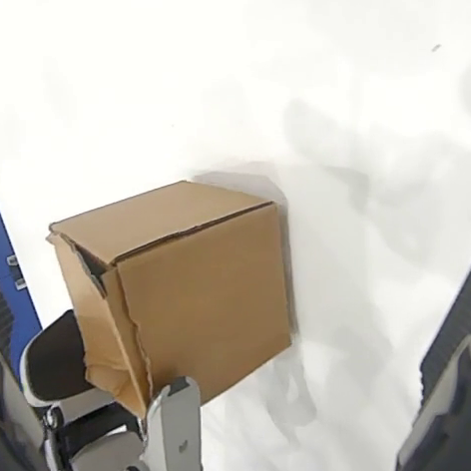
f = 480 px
Prompt: Can I get the width of the carton at pixel (197, 293) (cm)?
Response: 10.2

